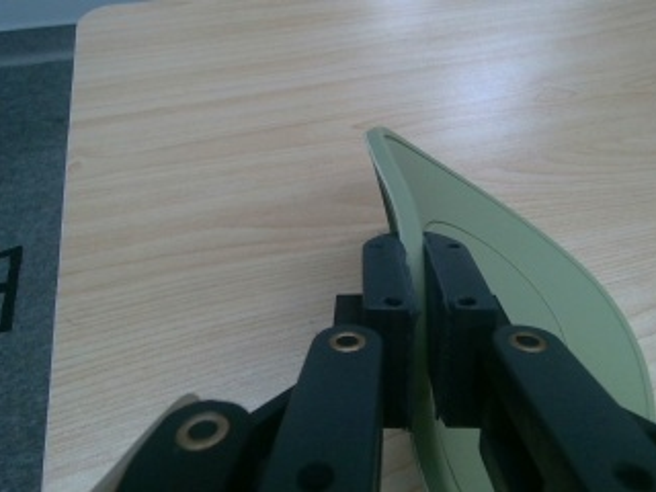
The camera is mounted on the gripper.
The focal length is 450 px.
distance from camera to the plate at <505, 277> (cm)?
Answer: around 16.2 cm
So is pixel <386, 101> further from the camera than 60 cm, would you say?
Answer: no
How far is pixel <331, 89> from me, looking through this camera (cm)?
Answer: around 29.0 cm
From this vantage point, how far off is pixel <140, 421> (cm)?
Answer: around 17.6 cm
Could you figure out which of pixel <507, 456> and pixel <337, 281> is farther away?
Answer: pixel <337, 281>
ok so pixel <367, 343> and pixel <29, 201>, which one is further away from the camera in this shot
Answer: pixel <29, 201>
